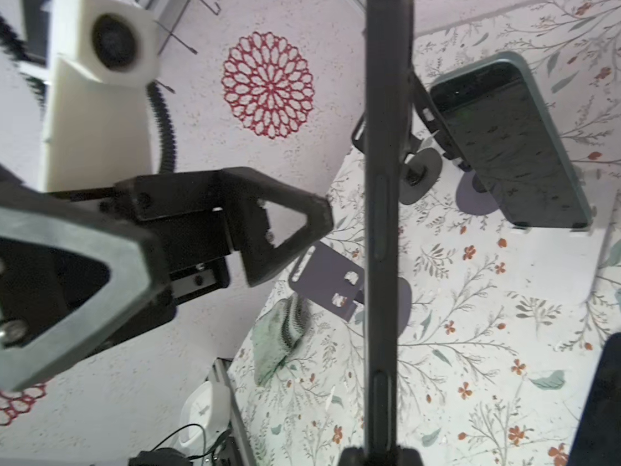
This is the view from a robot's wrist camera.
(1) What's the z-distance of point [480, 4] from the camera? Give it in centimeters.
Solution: 57.2
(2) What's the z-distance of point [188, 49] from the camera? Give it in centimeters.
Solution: 67.9
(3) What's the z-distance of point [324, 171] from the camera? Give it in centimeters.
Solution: 80.5
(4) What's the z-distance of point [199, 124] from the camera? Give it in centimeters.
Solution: 71.0
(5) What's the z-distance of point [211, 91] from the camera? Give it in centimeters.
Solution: 70.5
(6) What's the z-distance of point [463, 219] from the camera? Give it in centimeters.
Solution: 40.5
